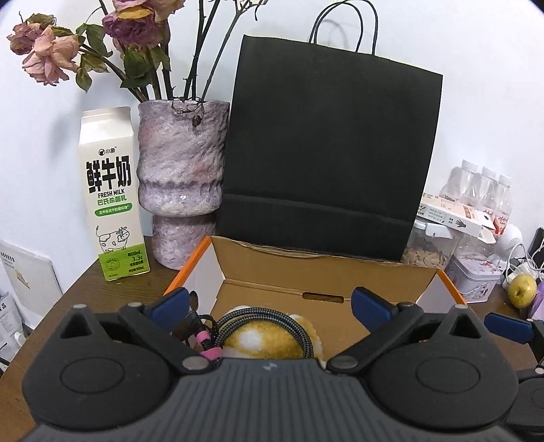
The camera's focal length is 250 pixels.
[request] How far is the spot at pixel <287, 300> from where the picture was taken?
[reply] about 32.9 cm
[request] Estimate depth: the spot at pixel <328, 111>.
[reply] about 26.2 cm
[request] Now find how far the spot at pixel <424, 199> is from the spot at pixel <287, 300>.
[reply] about 25.3 cm
